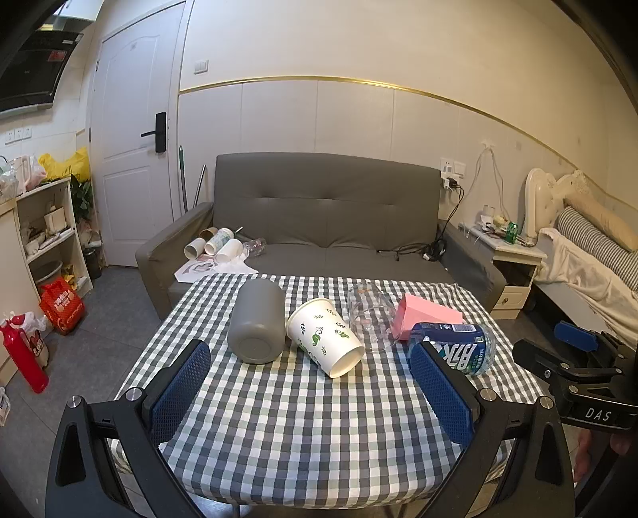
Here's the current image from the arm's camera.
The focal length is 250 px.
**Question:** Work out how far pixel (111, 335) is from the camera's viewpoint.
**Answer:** 36.5 inches

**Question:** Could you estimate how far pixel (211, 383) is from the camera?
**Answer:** 9.9 inches

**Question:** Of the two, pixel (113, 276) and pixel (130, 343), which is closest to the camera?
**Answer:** pixel (130, 343)

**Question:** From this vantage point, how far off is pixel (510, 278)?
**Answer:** 41.6 inches

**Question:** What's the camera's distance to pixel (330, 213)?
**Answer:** 45.1 inches

